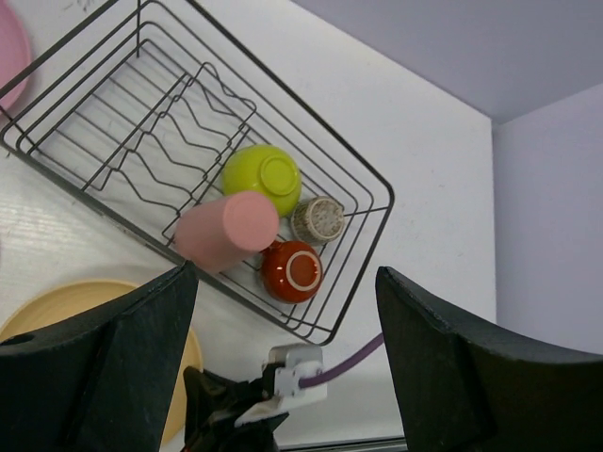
<question>To make more packing room between the gripper and the salmon-pink tumbler, which direction should the salmon-pink tumbler be pushed, as seen from the camera, right or left?
A: right
B: left</question>
<answer>B</answer>
<question>In the camera's view, which way, right or left, should the salmon-pink tumbler be pushed to move it away from the gripper?
A: left
B: right</question>
<answer>A</answer>
